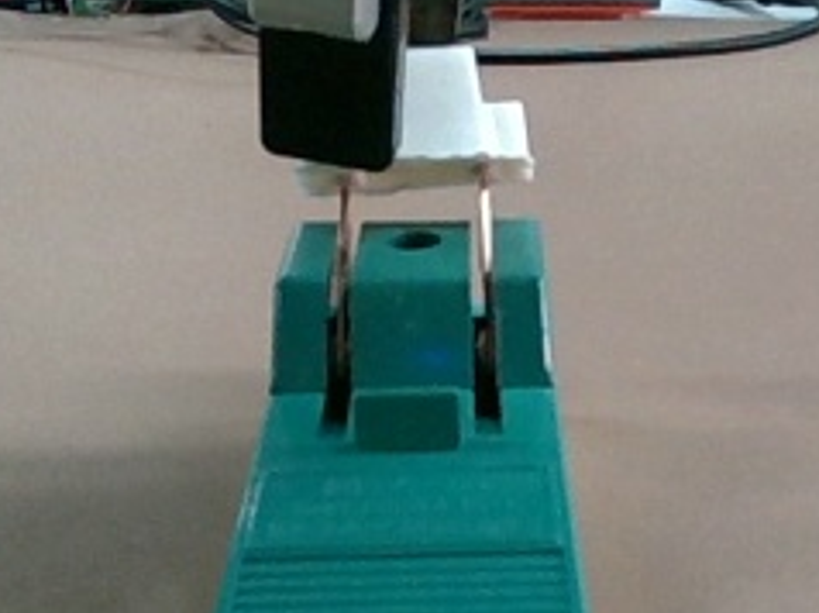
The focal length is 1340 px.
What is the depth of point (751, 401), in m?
0.270
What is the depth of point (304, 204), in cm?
38.7
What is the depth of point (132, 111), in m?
0.486
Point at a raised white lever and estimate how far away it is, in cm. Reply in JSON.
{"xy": [435, 115], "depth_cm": 21.9}
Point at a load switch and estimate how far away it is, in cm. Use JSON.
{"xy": [400, 576], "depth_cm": 15.9}
